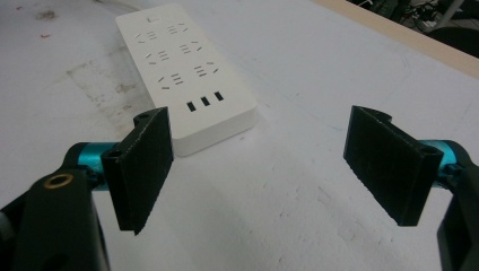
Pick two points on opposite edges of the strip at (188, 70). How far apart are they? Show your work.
Actual size ≈ 8.7 cm
Opposite edges: (146, 89), (222, 55)
Size in pixels = sqrt((222 - 146)^2 + (89 - 55)^2) = 83 px
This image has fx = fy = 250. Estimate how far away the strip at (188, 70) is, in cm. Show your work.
Distance from the camera = focal length * actual size / size in pixels = 250 * 8.7 / 83 = 26.2 cm
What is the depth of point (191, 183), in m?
0.212
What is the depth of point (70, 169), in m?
0.073
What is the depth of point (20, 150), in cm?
22.7
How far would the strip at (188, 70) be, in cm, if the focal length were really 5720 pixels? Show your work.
Distance from the camera = focal length * actual size / size in pixels = 5720 * 8.7 / 83 = 599.6 cm
